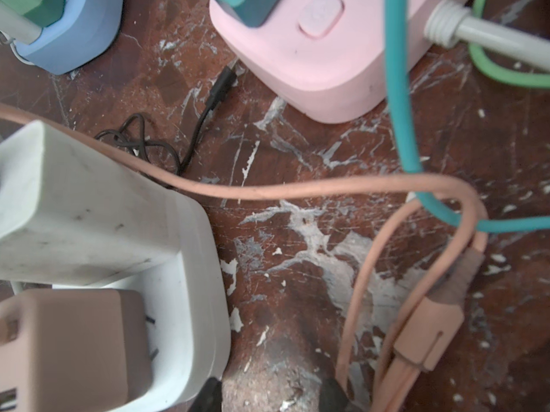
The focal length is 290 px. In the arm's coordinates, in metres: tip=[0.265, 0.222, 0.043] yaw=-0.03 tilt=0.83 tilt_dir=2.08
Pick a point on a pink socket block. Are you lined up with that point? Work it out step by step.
Pink socket block: at (313, 52)
Spot straight below the gripper: (303, 367)
Offset right in the image ~ 0.022 m
Offset up in the image ~ 0.111 m
Image right, in the arm's axes = (cos(yaw), sin(yaw)) = (cos(-0.03), sin(-0.03)) = (1.000, -0.030)
Image up, in the arm's axes = (-sin(yaw), cos(yaw)) = (0.030, 1.000)
Move = offset right * image right + offset up * image up = 0.022 * (1.000, -0.030) + 0.111 * (0.030, 1.000) = (0.025, 0.110) m
Target = tip + move = (0.265, 0.222) + (0.025, 0.110) = (0.290, 0.332) m
Length of the move = sqrt(0.025**2 + 0.110**2) = 0.113 m
Lined up (within 0.02 m)? 0.113 >= 0.02, so no
